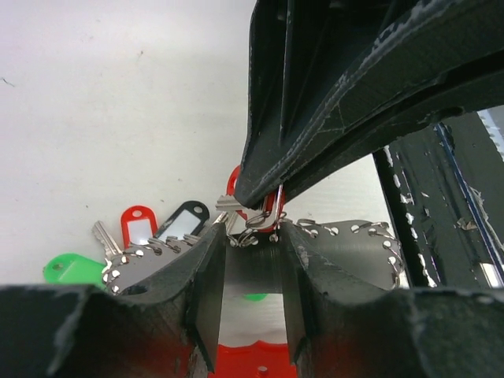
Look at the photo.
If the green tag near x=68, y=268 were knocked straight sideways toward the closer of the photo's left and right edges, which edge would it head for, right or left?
Left

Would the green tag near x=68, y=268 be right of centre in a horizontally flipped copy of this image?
Yes

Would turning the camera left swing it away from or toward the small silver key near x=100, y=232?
Toward

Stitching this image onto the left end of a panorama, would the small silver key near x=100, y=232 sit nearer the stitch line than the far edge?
No

